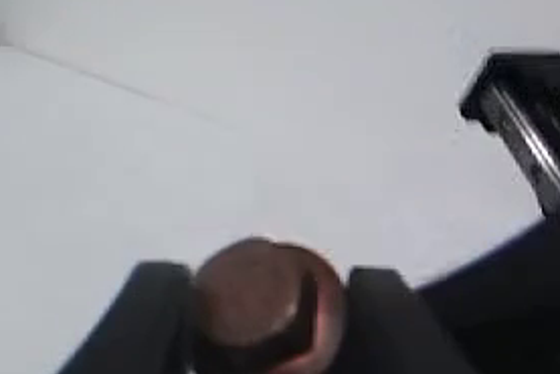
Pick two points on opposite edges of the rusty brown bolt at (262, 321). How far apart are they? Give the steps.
True span: about 1.6 cm
Endpoints: (195, 320), (343, 324)
Span in pixels = sqrt((343 - 195)^2 + (324 - 320)^2) = 148 px
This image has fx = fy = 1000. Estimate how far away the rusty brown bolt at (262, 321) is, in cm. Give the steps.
Distance = focal length * true span / span in pixels = 1000 * 1.6 / 148 = 10.8 cm
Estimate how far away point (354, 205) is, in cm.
69.5
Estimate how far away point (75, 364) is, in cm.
9.2
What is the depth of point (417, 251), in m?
0.65
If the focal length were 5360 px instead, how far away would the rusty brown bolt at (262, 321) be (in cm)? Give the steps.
Distance = focal length * true span / span in pixels = 5360 * 1.6 / 148 = 57.9 cm
